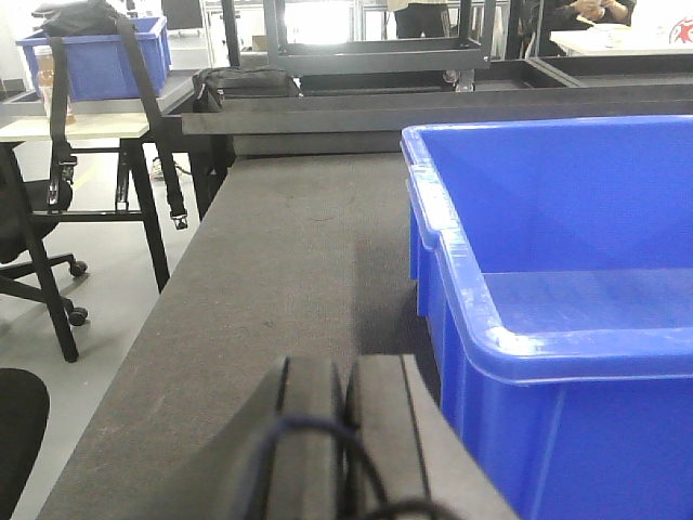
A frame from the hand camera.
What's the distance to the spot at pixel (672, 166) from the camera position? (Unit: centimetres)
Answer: Around 53 cm.
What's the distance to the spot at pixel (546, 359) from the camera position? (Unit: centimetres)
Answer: Around 23 cm.
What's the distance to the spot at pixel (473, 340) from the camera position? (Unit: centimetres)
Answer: Around 24 cm.
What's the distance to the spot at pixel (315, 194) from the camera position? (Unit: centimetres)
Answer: Around 84 cm.
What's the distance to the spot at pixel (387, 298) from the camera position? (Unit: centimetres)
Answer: Around 57 cm.
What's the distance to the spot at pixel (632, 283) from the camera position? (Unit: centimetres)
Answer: Around 56 cm.
